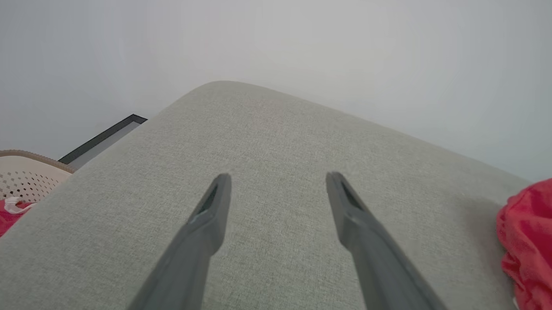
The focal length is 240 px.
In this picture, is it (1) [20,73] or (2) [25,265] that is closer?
(2) [25,265]

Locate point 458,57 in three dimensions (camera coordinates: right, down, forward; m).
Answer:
(0.398, -0.212, 0.489)

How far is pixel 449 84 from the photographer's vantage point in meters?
0.526

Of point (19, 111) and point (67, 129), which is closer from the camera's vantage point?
point (19, 111)

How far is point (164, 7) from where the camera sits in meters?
0.583

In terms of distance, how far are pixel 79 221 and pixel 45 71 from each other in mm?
538

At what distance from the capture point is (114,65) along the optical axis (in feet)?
2.250

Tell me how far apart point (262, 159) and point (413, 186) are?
7.98 inches

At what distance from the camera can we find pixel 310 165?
1.012ft

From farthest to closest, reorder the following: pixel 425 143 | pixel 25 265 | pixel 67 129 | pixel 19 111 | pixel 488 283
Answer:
pixel 67 129 → pixel 19 111 → pixel 425 143 → pixel 488 283 → pixel 25 265

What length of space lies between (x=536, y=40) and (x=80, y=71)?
105.0 centimetres

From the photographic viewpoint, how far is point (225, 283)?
197 mm

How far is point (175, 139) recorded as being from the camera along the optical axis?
1.013ft

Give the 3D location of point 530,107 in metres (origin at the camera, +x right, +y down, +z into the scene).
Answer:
(0.594, -0.110, 0.513)

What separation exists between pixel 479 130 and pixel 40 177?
1.006 metres

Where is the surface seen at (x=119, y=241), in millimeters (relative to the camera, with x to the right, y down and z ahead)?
(-131, 73, 202)

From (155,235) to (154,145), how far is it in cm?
12.7

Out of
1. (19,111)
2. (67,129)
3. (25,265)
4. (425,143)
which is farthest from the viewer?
(67,129)

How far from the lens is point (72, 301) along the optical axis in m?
0.168

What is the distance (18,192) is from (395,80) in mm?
867

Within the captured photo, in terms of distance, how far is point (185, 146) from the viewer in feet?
0.993

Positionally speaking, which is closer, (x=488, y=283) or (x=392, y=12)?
(x=488, y=283)

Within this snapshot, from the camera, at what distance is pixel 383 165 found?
0.335 meters
